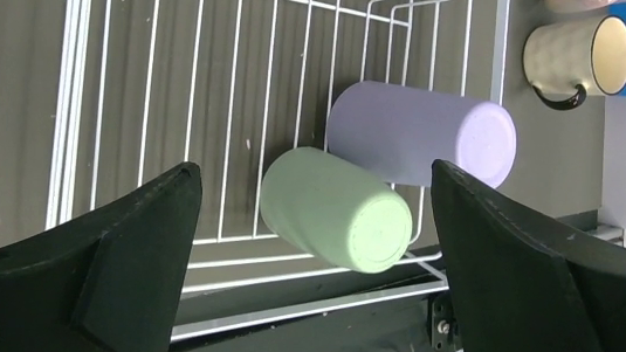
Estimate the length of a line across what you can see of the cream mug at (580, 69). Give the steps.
Physical size ≈ 8.7 cm
Edge pixels: (571, 22), (586, 96)
Size in pixels = sqrt((586 - 571)^2 + (96 - 22)^2) = 76 px
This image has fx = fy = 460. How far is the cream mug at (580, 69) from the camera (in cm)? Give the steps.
Distance from the camera = focal length * physical size / size in pixels = 460 * 8.7 / 76 = 52.7 cm
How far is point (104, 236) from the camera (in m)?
0.086
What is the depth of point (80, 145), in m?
0.307
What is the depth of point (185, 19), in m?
0.339
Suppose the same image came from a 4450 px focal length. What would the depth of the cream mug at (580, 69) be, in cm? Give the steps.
Distance from the camera = focal length * physical size / size in pixels = 4450 * 8.7 / 76 = 509.4 cm
